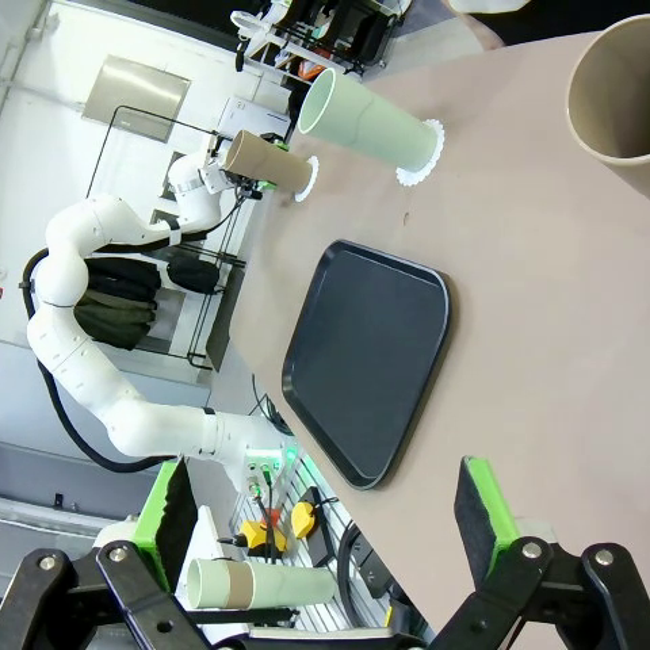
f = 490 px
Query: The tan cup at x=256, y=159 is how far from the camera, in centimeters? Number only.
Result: 88.0
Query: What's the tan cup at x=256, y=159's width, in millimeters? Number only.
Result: 70
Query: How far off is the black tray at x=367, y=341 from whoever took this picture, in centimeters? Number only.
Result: 61.6
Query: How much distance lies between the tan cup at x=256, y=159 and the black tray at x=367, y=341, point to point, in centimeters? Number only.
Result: 46.8
